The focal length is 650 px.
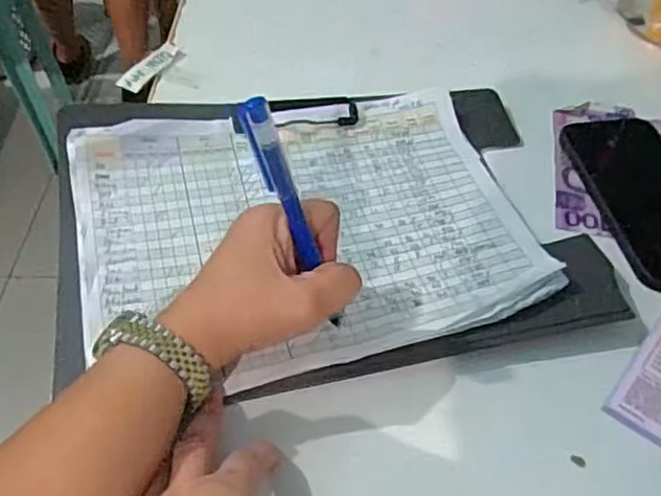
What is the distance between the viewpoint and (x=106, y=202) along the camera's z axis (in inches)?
17.30

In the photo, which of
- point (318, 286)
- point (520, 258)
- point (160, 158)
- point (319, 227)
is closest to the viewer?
point (318, 286)

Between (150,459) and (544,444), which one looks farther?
(544,444)

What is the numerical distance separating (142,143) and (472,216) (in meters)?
0.24

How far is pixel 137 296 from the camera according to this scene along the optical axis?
401 millimetres

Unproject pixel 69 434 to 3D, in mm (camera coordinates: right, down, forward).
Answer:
(-114, 82, 280)

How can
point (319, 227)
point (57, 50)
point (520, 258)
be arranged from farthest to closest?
point (57, 50) → point (520, 258) → point (319, 227)

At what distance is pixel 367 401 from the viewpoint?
0.37 metres

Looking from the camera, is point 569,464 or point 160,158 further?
point 160,158

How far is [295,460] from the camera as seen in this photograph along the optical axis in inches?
13.54

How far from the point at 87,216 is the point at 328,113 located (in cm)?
20.0

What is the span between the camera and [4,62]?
138.7 cm

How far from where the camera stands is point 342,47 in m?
0.63

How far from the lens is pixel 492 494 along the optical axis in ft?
1.10

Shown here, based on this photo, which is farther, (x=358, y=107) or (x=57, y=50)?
(x=57, y=50)

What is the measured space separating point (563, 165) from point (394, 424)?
257 mm

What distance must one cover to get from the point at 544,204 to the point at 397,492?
24.5 centimetres

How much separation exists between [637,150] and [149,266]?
1.229ft

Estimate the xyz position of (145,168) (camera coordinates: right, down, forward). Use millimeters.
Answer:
(-132, -57, 459)

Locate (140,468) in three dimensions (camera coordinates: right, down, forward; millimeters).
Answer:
(-85, 99, 289)

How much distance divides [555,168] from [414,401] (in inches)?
9.21

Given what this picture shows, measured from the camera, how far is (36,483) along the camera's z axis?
267 mm

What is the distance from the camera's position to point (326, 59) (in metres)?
0.61
